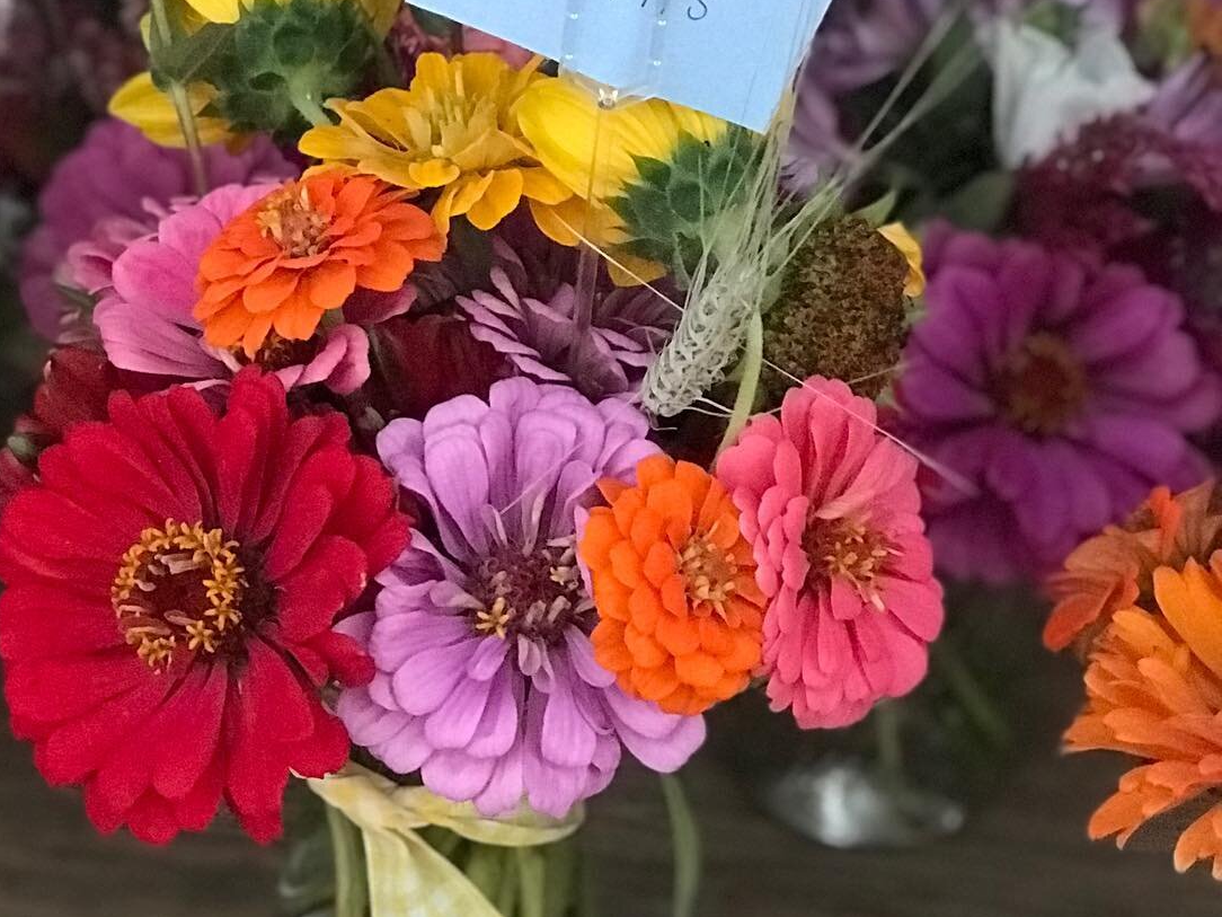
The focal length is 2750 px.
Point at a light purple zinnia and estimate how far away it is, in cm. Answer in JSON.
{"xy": [504, 609], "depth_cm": 51.0}
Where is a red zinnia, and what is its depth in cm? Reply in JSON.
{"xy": [191, 601], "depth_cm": 51.6}
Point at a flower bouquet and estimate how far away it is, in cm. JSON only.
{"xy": [434, 526], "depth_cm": 52.3}
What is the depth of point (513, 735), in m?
0.51
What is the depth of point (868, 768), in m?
0.75
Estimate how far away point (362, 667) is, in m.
0.50
